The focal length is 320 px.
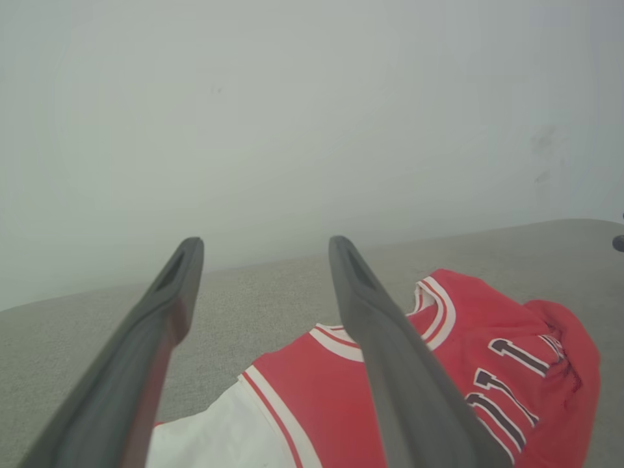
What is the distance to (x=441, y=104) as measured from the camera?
65.7cm

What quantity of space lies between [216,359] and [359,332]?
26.2cm

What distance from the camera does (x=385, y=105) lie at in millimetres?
623

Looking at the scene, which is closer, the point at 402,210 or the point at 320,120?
the point at 320,120

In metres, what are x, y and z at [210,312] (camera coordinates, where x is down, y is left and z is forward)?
(0.093, 0.120, 0.369)

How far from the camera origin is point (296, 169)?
2.045ft

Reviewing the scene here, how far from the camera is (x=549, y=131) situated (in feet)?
2.491

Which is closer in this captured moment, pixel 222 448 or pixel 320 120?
pixel 222 448

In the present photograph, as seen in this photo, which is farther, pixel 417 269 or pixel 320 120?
pixel 320 120

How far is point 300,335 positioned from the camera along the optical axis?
33.1 centimetres

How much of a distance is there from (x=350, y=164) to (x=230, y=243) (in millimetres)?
294

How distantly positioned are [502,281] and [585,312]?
0.277 ft

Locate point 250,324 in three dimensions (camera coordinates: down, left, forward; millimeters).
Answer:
(100, 67, 347)

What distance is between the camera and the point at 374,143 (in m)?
0.647

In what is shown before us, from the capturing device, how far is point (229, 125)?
0.555 meters

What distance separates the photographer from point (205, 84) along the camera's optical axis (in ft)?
1.700

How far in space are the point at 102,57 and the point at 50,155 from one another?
190 millimetres
